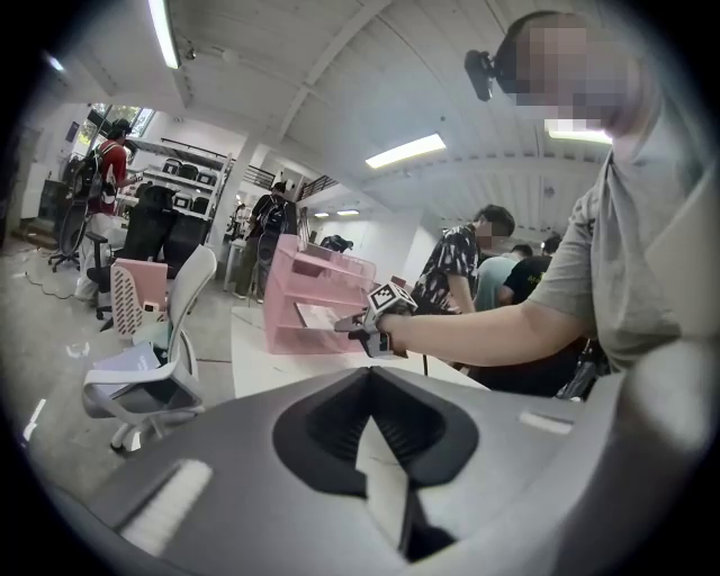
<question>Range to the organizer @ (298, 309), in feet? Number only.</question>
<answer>1.2</answer>
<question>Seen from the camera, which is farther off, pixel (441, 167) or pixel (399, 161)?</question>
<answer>pixel (399, 161)</answer>
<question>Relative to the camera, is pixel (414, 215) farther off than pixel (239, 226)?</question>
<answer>no</answer>
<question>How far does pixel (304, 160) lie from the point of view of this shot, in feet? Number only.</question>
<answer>9.0</answer>
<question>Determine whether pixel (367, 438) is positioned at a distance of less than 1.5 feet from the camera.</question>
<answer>yes</answer>
